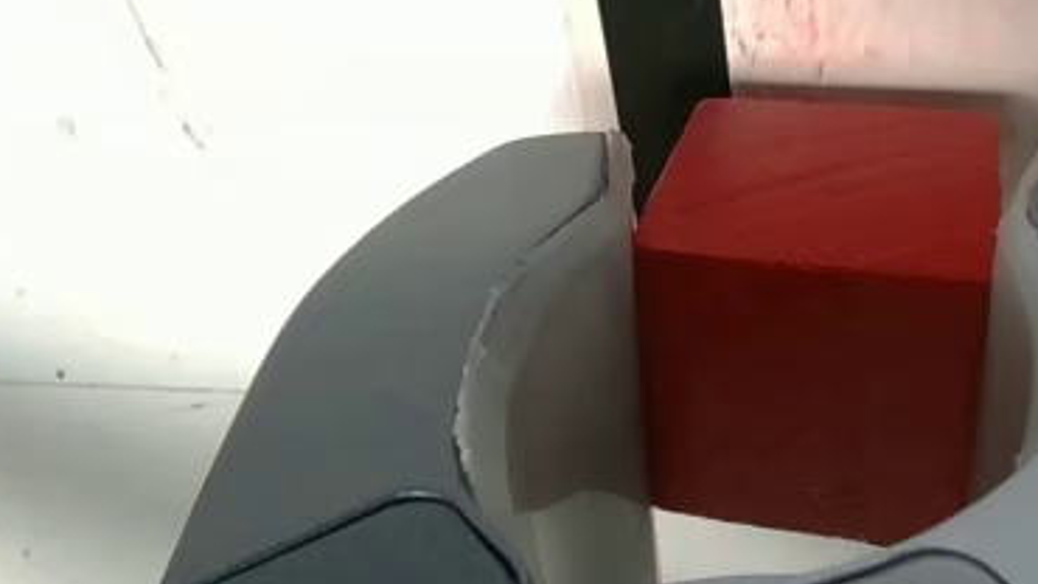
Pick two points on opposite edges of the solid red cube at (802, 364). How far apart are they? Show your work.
Actual size ~ 5.5 cm
Edge pixels: (787, 525), (828, 103)
Apparent size = sqrt((828 - 787)**2 + (525 - 103)**2) = 424 px
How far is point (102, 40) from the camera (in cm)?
18.2
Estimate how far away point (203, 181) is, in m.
0.196
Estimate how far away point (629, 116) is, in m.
0.170
